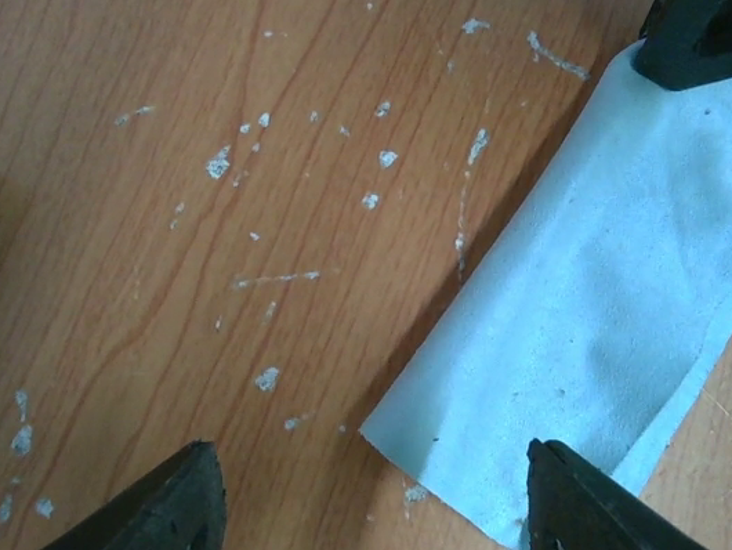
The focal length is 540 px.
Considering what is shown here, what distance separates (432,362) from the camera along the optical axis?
0.424ft

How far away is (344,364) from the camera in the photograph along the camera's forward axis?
13.5 cm

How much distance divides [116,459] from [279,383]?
0.139 feet

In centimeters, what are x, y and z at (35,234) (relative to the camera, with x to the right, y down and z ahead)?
(-8.2, -1.0, 13.4)

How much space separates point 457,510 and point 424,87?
0.11 m

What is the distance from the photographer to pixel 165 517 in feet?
0.24

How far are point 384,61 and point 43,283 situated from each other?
4.11 inches

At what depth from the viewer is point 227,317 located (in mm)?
134

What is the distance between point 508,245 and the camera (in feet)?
0.44

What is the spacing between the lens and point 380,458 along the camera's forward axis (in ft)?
0.43

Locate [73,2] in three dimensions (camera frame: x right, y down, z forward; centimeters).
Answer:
(-7.7, -7.2, 14.2)

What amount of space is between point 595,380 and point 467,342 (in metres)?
0.04

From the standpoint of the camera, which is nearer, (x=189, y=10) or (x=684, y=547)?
(x=684, y=547)

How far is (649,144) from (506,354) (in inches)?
2.81

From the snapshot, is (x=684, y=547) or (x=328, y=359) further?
(x=328, y=359)

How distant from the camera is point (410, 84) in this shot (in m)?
0.14

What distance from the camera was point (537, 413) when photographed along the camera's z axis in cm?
13.5

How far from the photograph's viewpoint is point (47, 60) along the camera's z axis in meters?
0.14

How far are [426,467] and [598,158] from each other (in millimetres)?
92

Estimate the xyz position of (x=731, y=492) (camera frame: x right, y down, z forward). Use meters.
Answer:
(0.094, 0.056, 0.137)
